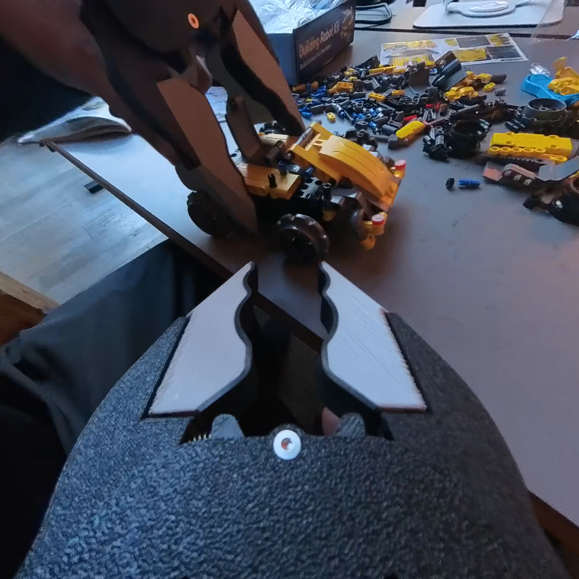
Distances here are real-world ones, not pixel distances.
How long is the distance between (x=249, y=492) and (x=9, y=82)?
255 mm

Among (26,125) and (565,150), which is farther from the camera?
(565,150)

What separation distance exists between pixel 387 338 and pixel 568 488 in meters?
0.10

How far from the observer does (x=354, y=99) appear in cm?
31.1

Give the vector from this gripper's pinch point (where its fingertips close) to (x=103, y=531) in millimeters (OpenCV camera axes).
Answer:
(-30, 54, -113)

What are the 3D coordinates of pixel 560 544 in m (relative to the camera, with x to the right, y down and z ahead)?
(0.111, 0.104, 0.099)

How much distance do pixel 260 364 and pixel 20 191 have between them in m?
2.57

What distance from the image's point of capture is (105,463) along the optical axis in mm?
52

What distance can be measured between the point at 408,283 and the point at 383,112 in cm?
23.8

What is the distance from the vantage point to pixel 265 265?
0.18 m

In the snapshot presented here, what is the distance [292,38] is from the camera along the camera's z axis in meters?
0.31

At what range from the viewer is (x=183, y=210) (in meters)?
0.23

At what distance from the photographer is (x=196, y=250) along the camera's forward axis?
0.21 metres

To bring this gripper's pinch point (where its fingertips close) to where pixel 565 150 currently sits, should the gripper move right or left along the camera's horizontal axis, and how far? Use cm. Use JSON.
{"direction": "right", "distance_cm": 23.2}

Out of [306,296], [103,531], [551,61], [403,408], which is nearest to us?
[103,531]

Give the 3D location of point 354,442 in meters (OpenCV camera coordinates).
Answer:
(0.014, 0.033, 0.052)

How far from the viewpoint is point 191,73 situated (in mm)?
156

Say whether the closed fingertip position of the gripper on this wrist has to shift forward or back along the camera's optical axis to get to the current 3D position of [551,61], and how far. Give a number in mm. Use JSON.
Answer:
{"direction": "forward", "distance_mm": 163}

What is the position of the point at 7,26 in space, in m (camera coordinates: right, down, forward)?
(-0.149, -0.139, 0.129)

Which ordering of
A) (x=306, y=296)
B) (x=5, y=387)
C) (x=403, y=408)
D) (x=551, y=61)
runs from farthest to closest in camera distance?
(x=551, y=61)
(x=5, y=387)
(x=306, y=296)
(x=403, y=408)

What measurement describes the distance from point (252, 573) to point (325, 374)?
0.04 metres

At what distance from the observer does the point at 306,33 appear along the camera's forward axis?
32.5cm

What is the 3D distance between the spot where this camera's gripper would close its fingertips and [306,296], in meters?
0.03

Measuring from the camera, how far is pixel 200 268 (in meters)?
0.34

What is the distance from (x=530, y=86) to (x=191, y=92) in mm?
372

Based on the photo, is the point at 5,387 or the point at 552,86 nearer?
the point at 5,387
